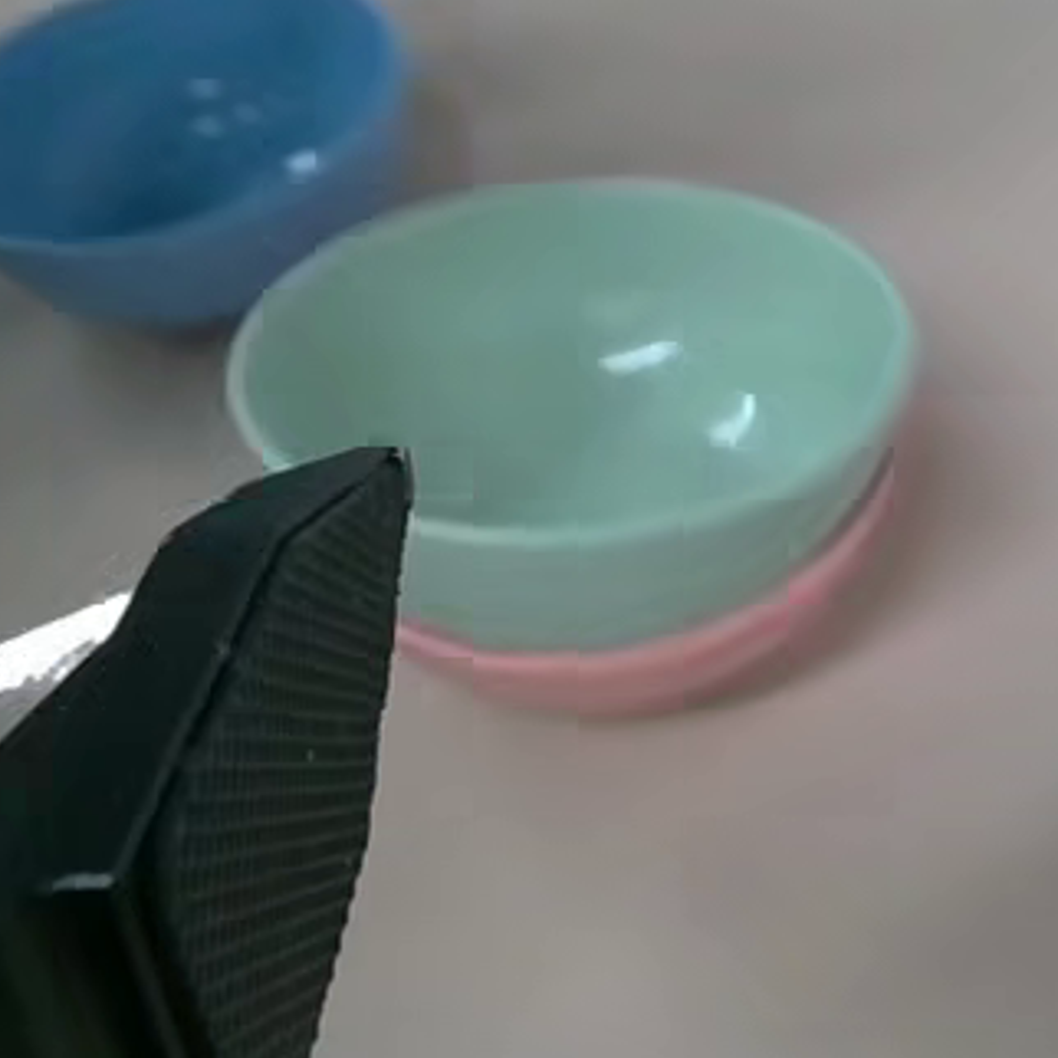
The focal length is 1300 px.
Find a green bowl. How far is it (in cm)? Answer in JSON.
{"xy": [642, 382], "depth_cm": 32.7}
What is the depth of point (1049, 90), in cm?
42.0
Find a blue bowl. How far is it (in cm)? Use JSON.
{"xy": [152, 146], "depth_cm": 38.9}
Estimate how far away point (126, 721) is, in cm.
6.3
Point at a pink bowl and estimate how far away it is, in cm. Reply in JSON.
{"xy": [652, 678], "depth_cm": 24.9}
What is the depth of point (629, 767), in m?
0.264
